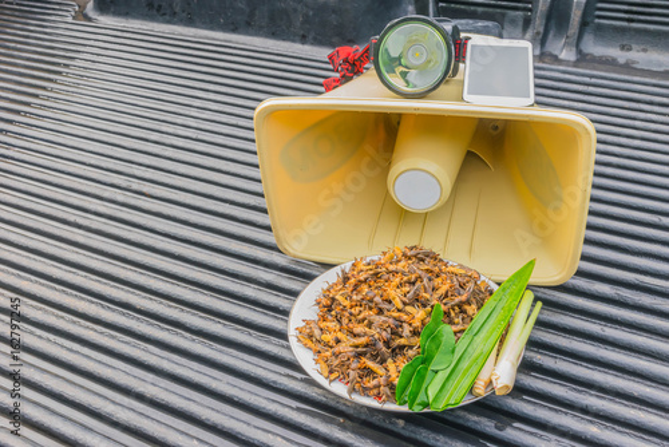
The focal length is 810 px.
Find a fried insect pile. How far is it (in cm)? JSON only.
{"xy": [387, 316], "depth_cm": 72.7}
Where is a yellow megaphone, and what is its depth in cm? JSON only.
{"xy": [426, 177], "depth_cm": 80.0}
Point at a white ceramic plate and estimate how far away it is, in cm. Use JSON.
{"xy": [307, 355], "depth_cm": 72.7}
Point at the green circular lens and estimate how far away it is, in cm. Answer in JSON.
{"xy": [414, 58], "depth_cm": 79.7}
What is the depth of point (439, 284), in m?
0.757
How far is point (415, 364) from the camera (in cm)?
68.4
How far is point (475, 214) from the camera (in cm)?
87.6
